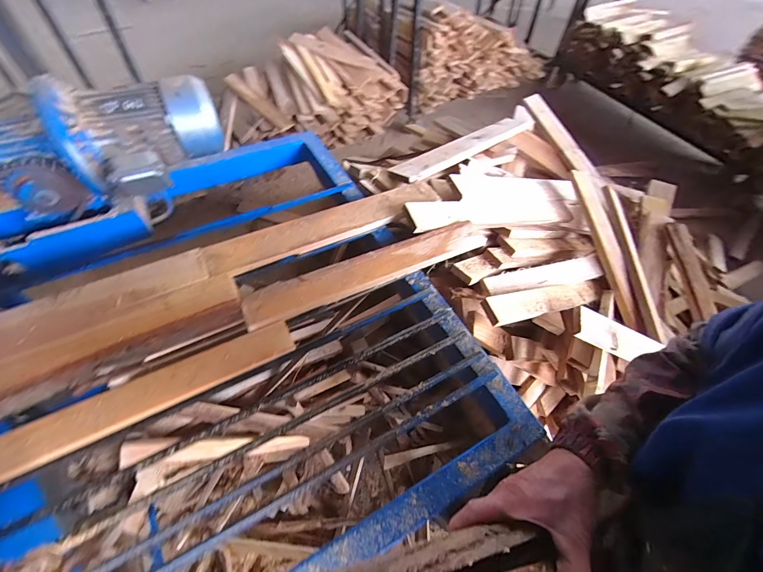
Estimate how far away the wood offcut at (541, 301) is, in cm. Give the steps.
Endpoints: (485, 310), (600, 291)
True size: about 25.4 cm
Size in the image = sqrt((600 - 485)^2 + (310 - 291)^2) = 117 px
Focal length: about 330 px
Depth = focal length * true size / size in the image = 330 * 25.4 / 117 = 71.6 cm
